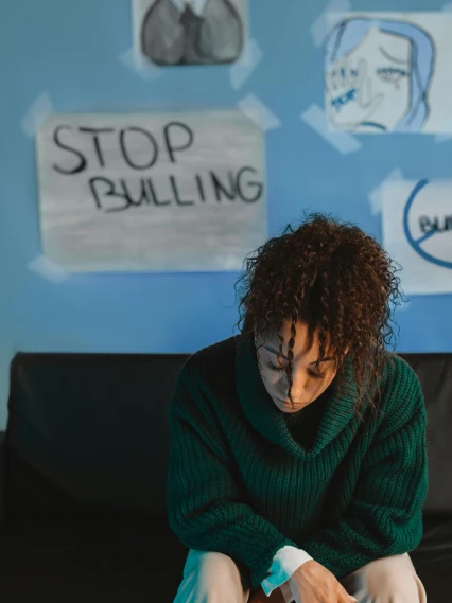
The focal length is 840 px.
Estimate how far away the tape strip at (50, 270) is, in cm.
209.8
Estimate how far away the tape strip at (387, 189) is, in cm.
208.4
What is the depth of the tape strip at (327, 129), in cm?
205.3
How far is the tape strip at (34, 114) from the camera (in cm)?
203.3
